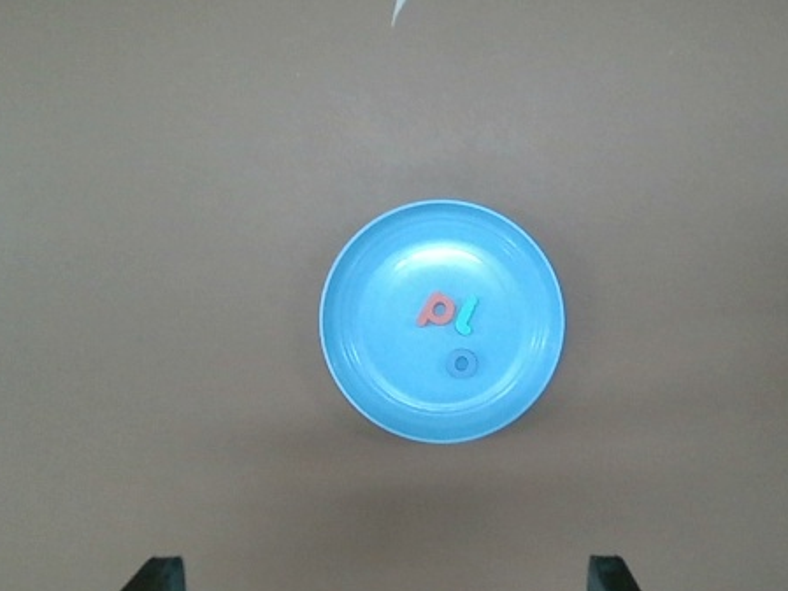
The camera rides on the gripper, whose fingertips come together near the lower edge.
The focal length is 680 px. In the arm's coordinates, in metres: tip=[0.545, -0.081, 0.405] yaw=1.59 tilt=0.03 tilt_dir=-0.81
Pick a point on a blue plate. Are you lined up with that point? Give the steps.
Blue plate: pixel (383, 369)
Spot straight below the gripper: (430, 336)
Offset right in the image ~ -0.041 m
Offset up in the image ~ -0.026 m
Image right, in the arm's axes = (cos(yaw), sin(yaw)) = (cos(1.59), sin(1.59)) = (-0.019, 1.000)
Image up, in the arm's axes = (-sin(yaw), cos(yaw)) = (-1.000, -0.019)
Move = offset right * image right + offset up * image up = -0.041 * (-0.019, 1.000) + (-0.026) * (-1.000, -0.019) = (0.027, -0.041) m
Goal = tip + move = (0.545, -0.081) + (0.027, -0.041) = (0.572, -0.122) m
Distance to move = sqrt(0.027**2 + (-0.041)**2) = 0.049 m
Lined up (within 0.02 m)? 0.049 >= 0.02, so no
